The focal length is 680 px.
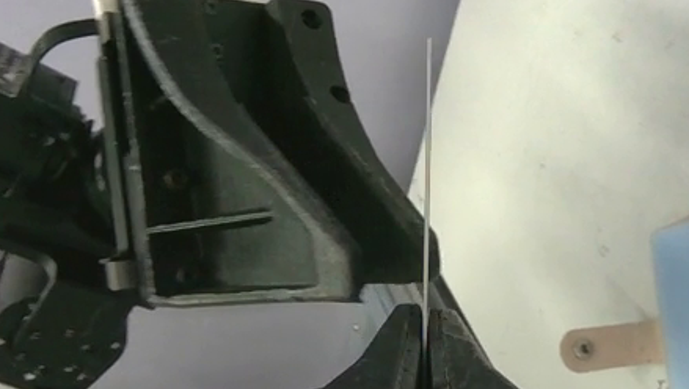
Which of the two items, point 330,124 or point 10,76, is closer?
point 330,124

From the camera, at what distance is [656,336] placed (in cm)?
32.1

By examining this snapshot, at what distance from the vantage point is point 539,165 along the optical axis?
0.45 meters

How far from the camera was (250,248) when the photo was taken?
198 mm

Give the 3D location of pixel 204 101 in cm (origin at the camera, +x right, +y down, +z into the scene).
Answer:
(-3.8, -2.5, 19.7)

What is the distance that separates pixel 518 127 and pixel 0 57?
32.1 cm

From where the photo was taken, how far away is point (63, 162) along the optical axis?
0.949 ft

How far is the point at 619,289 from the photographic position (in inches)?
13.86

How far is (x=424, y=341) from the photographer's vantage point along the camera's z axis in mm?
118

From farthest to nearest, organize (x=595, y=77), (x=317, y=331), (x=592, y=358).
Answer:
(x=317, y=331) → (x=595, y=77) → (x=592, y=358)

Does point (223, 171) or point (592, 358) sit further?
point (592, 358)

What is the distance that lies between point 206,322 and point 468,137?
0.37m

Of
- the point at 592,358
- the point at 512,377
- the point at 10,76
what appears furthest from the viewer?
the point at 512,377

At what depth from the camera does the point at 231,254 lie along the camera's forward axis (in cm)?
20.5

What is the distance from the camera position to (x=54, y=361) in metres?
0.33

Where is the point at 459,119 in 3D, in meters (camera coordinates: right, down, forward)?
(0.099, -0.063, 0.579)

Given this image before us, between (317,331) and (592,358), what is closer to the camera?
(592,358)

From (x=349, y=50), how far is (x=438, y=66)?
0.284 feet

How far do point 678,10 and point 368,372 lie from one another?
0.30 meters

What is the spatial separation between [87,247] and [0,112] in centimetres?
6.9

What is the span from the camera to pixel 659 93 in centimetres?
33.6

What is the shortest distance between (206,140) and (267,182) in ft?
0.12

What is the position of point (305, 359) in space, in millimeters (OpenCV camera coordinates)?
(-44, 195, 806)
